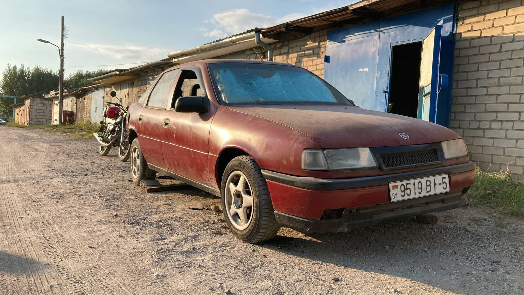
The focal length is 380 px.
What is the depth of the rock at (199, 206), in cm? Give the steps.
Edges: (189, 208), (208, 205)
Real span: about 20.1 cm
Span in the image = sqrt((208 - 189)^2 + (208 - 205)^2) = 19 px
Distance from the camera = focal length * real span / span in the image = 380 * 20.1 / 19 = 402.0 cm
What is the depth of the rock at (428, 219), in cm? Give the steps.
Edges: (415, 218), (438, 218)
Real span: about 20.4 cm
Span in the image = 438 - 415 = 23 px
Distance from the camera = focal length * real span / span in the image = 380 * 20.4 / 23 = 337.0 cm
